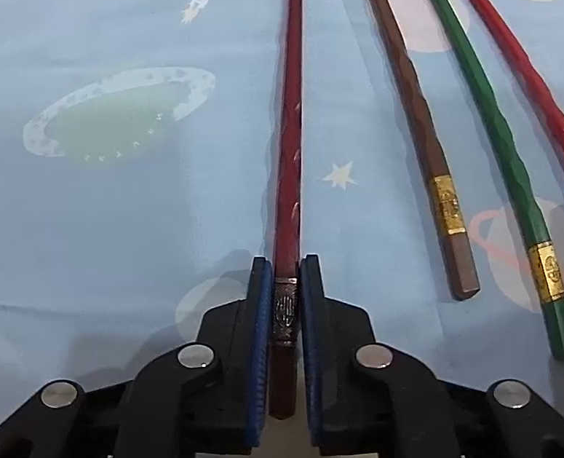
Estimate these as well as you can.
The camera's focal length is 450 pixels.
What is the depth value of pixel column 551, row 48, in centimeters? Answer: 16.4 cm.
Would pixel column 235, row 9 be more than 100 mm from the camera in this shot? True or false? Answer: True.
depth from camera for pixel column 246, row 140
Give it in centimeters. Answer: 14.7 cm.
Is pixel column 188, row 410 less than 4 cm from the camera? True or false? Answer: False.
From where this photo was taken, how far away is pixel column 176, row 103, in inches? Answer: 6.0 in.
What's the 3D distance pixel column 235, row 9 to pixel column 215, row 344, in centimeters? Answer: 13.8 cm.
